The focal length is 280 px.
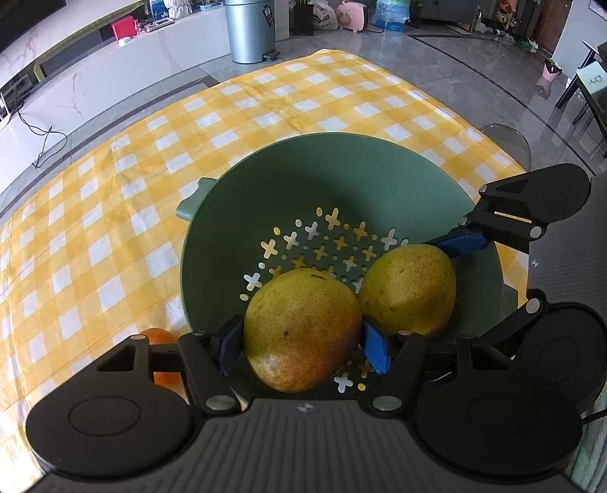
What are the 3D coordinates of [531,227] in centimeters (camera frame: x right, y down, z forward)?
(11.5, -1.3, 10.9)

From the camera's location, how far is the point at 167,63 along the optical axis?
44.72 inches

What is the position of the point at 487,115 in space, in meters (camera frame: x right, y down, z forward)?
(0.944, -0.711, 1.112)

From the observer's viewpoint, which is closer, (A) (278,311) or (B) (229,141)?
(A) (278,311)

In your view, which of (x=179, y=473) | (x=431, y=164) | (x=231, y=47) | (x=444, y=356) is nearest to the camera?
(x=179, y=473)

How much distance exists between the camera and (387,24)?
1638 millimetres

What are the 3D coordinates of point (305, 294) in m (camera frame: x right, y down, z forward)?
(0.000, 0.017, 0.117)

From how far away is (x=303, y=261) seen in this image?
223mm

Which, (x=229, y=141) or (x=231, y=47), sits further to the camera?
(x=231, y=47)

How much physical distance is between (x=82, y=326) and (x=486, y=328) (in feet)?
1.094

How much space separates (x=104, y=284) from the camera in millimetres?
227

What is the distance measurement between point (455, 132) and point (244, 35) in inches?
51.31

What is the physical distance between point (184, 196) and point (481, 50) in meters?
3.021

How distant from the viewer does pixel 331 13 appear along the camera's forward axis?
1425mm

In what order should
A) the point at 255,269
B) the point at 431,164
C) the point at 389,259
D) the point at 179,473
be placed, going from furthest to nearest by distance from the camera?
1. the point at 255,269
2. the point at 431,164
3. the point at 389,259
4. the point at 179,473

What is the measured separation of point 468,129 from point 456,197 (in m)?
0.268

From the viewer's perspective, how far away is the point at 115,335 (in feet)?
0.672

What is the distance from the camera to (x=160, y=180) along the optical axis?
0.289m

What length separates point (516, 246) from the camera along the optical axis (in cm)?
12.1

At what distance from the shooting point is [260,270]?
0.215 meters

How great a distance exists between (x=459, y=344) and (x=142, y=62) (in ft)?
5.446

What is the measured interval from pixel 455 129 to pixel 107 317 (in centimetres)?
49.0

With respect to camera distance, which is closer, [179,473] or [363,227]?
[179,473]
